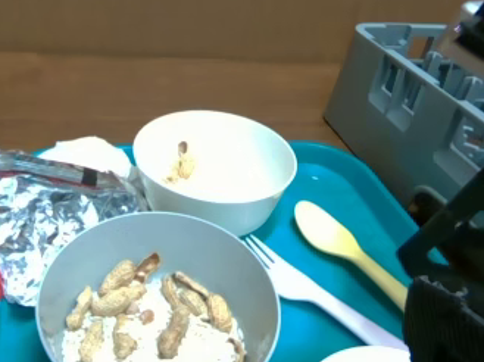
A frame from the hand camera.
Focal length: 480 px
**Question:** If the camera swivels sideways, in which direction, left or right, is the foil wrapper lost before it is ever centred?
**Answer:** right

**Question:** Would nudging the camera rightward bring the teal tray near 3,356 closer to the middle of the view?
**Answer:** no

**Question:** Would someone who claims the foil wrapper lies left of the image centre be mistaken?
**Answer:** no

